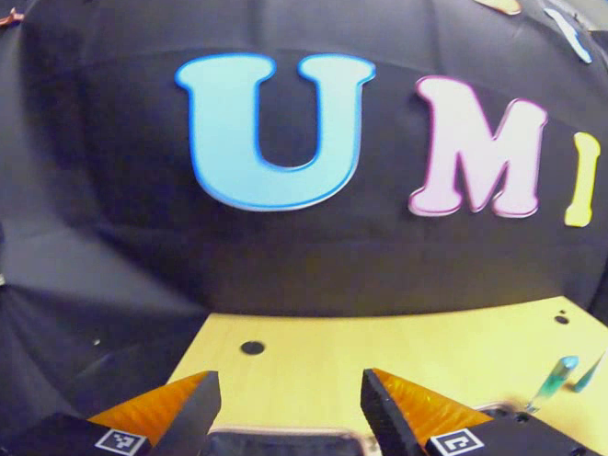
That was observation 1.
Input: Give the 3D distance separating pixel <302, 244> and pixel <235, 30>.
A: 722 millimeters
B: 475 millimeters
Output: B: 475 millimeters
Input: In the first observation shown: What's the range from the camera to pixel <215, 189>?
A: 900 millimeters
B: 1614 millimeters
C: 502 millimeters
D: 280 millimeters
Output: C: 502 millimeters
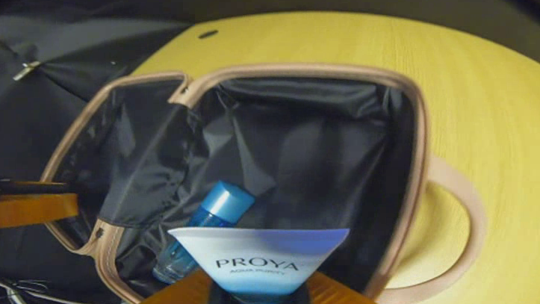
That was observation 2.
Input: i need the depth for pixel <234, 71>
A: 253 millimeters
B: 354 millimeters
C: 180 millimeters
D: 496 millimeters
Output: A: 253 millimeters
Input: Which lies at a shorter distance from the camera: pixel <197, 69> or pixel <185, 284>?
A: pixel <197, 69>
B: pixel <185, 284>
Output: B: pixel <185, 284>
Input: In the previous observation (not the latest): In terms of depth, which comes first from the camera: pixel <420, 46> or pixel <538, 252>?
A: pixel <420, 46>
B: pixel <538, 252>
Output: A: pixel <420, 46>
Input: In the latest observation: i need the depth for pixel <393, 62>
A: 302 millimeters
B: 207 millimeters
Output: A: 302 millimeters
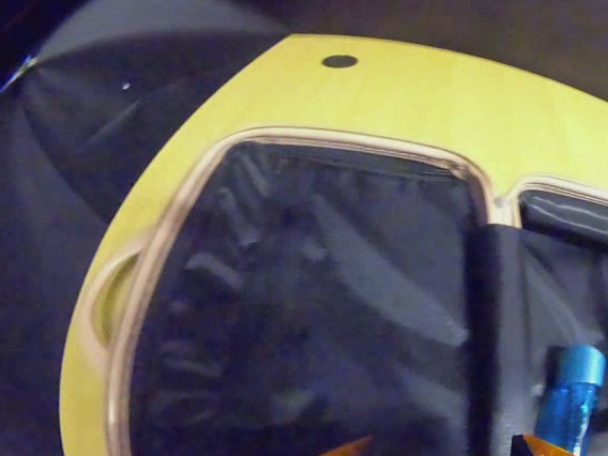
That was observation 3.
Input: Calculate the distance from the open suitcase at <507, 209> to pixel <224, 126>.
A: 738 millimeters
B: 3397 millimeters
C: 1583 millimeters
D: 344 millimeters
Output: D: 344 millimeters
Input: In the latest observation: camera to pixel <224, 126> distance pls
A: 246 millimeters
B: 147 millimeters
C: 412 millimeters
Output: C: 412 millimeters
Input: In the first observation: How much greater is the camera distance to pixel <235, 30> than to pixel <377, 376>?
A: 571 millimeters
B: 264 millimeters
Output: B: 264 millimeters
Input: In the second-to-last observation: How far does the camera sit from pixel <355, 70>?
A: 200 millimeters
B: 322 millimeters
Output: A: 200 millimeters
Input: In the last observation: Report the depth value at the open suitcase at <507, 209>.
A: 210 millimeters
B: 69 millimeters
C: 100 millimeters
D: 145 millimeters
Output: A: 210 millimeters
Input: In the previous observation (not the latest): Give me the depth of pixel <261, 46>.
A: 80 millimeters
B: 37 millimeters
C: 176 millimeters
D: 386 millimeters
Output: D: 386 millimeters
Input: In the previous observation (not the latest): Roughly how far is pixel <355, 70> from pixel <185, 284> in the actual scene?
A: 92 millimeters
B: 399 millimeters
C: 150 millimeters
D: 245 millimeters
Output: D: 245 millimeters
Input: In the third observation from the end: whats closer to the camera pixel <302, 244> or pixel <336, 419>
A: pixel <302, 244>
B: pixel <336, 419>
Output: B: pixel <336, 419>
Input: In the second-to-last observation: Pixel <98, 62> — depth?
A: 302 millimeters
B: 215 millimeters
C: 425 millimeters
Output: C: 425 millimeters
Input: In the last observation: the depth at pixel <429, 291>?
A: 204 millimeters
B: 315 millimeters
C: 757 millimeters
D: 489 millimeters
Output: A: 204 millimeters
